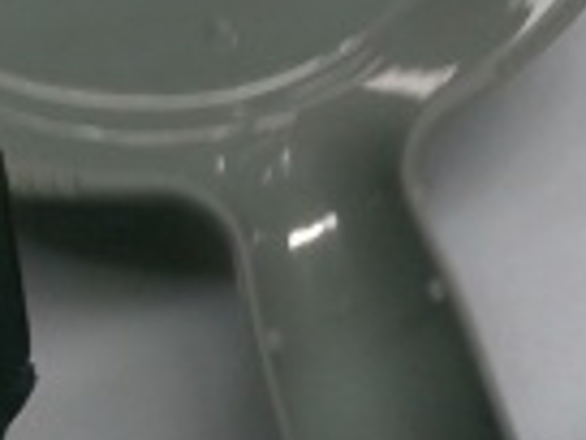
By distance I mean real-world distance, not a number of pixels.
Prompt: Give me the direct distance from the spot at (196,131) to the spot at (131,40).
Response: approximately 1.8 cm

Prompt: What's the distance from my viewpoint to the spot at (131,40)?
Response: approximately 15.4 cm

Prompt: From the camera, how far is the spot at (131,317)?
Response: approximately 14.5 cm

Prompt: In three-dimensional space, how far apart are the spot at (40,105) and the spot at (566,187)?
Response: approximately 8.6 cm

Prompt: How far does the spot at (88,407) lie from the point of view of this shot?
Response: approximately 14.1 cm

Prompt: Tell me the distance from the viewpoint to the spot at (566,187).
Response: approximately 15.7 cm

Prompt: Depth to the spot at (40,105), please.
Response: approximately 14.7 cm

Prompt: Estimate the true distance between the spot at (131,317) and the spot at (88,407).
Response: approximately 1.5 cm

